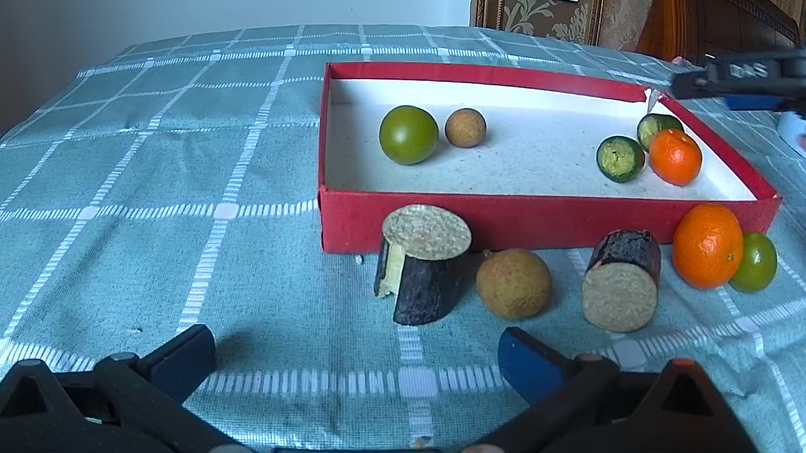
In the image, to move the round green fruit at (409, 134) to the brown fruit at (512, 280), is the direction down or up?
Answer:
Down
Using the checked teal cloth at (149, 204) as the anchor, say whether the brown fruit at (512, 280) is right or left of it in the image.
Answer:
Right
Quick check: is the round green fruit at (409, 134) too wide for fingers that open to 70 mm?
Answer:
No
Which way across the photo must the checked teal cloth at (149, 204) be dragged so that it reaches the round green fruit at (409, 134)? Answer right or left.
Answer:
Right
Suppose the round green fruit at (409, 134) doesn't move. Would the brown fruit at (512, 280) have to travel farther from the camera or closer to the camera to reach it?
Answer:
Farther
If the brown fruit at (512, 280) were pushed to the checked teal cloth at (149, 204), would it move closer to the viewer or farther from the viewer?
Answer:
Farther
